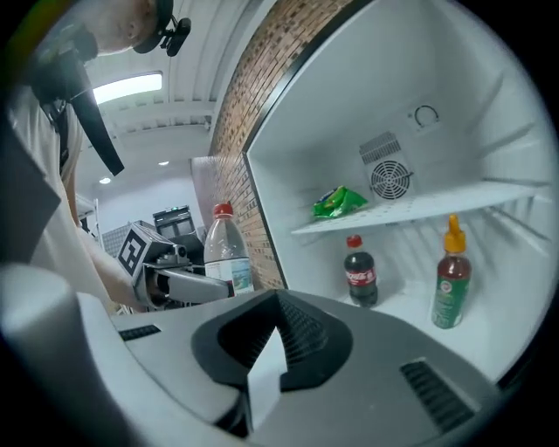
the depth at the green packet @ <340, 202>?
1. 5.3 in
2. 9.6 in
2.
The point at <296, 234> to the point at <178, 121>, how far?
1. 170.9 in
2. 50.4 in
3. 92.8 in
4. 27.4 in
3.
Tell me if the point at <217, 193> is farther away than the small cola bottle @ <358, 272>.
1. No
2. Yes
2.
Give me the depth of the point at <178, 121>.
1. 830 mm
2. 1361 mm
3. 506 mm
2.
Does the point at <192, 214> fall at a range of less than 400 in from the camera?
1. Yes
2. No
1.
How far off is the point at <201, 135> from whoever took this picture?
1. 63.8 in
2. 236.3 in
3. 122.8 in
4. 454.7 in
1.
